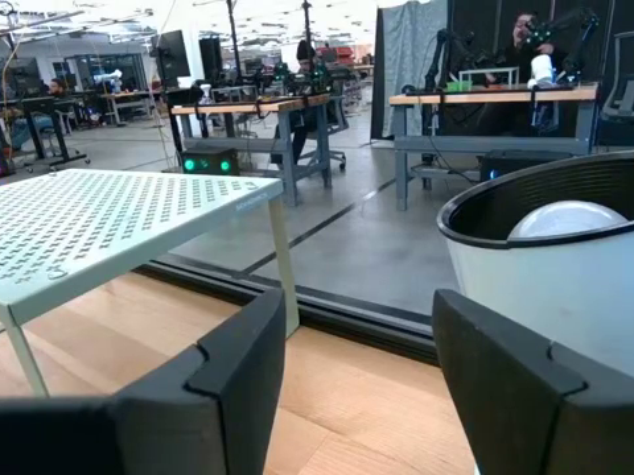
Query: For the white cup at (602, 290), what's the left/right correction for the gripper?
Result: 83mm right
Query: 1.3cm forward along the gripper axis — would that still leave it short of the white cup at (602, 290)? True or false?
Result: true
